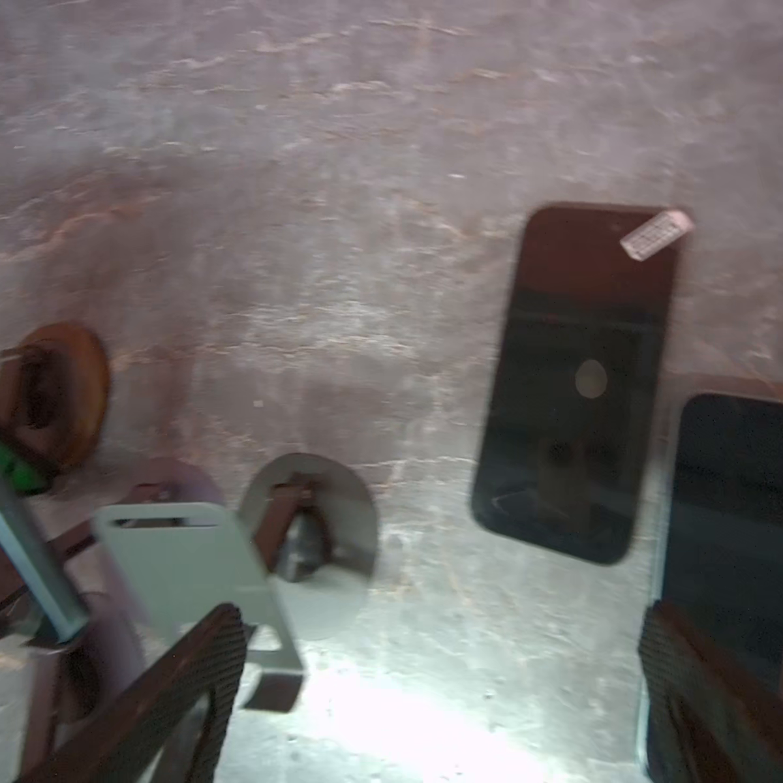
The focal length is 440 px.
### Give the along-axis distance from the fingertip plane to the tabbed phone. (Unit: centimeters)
Close to 11.4 centimetres.

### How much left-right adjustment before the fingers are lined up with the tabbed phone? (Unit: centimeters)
6.2 centimetres to the right.

